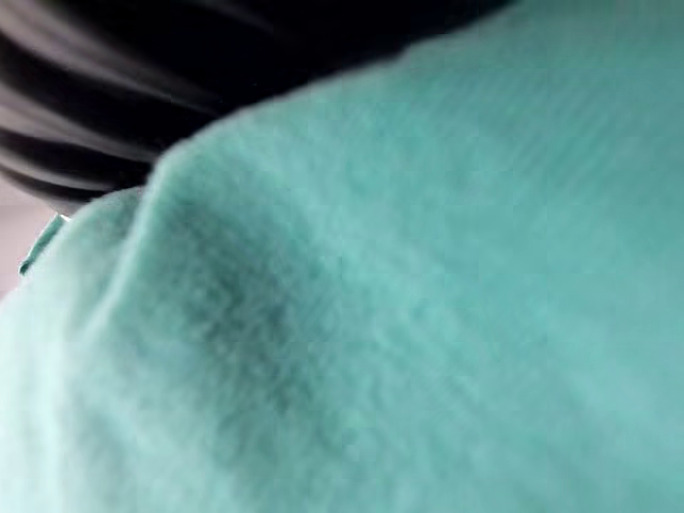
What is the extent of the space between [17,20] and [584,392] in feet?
0.48

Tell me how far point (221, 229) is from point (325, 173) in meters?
0.02

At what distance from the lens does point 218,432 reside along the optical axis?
0.05 metres

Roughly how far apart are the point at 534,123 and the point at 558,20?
1.6 centimetres

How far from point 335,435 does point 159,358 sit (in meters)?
0.03

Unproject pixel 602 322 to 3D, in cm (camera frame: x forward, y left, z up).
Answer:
(7.7, -6.4, -1.3)

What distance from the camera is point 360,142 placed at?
61 millimetres

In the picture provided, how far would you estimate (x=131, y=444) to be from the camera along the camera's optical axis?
0.167 ft

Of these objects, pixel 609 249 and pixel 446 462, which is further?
pixel 609 249

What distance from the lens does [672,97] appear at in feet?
0.17

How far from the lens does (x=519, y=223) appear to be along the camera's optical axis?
5.7 cm

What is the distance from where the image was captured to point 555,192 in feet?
0.18

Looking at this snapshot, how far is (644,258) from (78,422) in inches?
4.70

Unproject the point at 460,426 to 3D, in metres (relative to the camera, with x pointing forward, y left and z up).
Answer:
(0.047, -0.019, -0.023)

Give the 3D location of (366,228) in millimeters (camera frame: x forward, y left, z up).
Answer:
(54, -5, 7)

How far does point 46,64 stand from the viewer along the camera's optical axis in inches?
2.31

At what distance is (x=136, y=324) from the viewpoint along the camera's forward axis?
52 mm

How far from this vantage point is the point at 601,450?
0.228 ft
